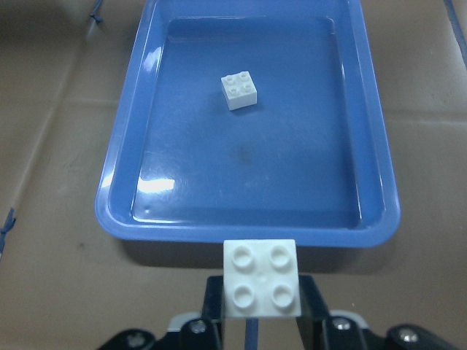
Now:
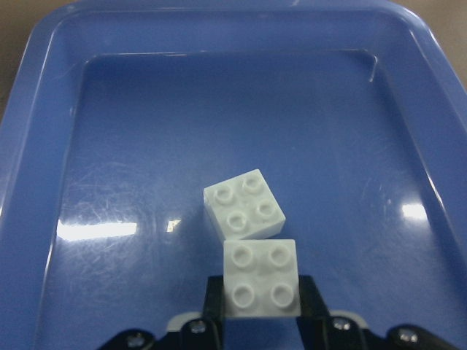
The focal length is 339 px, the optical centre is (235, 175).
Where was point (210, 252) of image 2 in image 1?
[222, 109]
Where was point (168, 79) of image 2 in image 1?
[211, 31]
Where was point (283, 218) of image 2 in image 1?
[255, 91]
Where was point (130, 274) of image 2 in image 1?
[186, 114]
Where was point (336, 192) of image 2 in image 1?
[289, 88]
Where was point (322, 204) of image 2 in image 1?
[280, 93]
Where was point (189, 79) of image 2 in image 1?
[222, 31]
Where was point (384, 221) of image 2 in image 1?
[311, 102]
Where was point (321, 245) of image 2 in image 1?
[276, 109]
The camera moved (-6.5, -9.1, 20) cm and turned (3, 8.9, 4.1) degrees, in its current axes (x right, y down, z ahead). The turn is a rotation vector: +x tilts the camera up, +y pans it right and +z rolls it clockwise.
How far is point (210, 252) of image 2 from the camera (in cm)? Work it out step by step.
In image 1: (222, 109)
Lens distortion: small
With the camera's turn undone = (222, 109) rotated by (-3, -8.9, -4.1) degrees = (165, 129)
Disparity in y = 129 - 252 = -123 px
Pixels from centre = 129 - 175 = -46 px
Depth = (focal length × move down - pixels from centre × move ahead) / disparity = (339 × (-9.1) - (-46) × 20) / (-123) = (-3084.9 - (-920)) / (-123) = -2164.9 / (-123) = 17.6 cm
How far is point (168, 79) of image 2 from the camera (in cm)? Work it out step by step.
In image 1: (211, 31)
Lens distortion: small
With the camera's turn undone = (211, 31) rotated by (-3, -8.9, -4.1) degrees = (148, 52)
Disparity in y = 52 - 79 = -27 px
Pixels from centre = 52 - 175 = -123 px
Depth = (focal length × move down - pixels from centre × move ahead) / disparity = (339 × (-9.1) - (-123) × 20) / (-27) = (-3084.9 - (-2460)) / (-27) = -624.9 / (-27) = 23.1 cm
